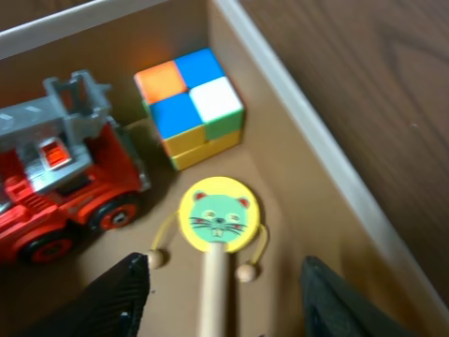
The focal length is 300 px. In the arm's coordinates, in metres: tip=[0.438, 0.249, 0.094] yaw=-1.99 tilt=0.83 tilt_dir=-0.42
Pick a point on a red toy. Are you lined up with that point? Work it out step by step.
Red toy: pixel (26, 221)
Spot straight below the gripper: (223, 287)
Gap right in the picture ≈ -0.091 m
Gap up in the picture ≈ 0.025 m
Picture right, in the arm's axes = (cos(yaw), sin(yaw)) = (cos(-1.99), sin(-1.99)) = (-0.407, -0.913)
Picture up, in the arm's axes = (-sin(yaw), cos(yaw)) = (0.913, -0.407)
Move = gap right · picture right + gap up · picture up = -0.091 · (-0.407, -0.913) + 0.025 · (0.913, -0.407) = (0.060, 0.073) m
New position = tip + move = (0.438, 0.249) + (0.060, 0.073) = (0.498, 0.322) m
Length of the move = √(0.060² + 0.073²) = 0.094 m
Lined up (within 0.02 m)? 0.094 ≥ 0.02, so no
